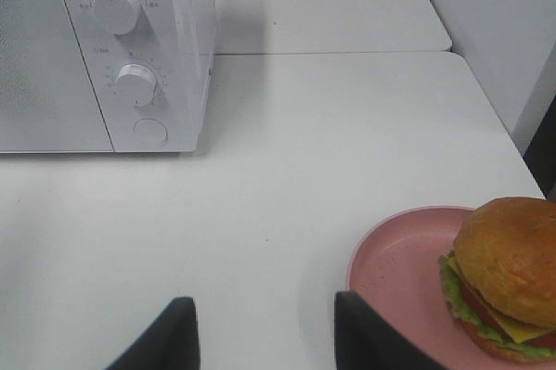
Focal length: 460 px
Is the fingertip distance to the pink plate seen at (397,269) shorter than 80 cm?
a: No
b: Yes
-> b
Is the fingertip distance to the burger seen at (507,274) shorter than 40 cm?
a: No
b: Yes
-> b
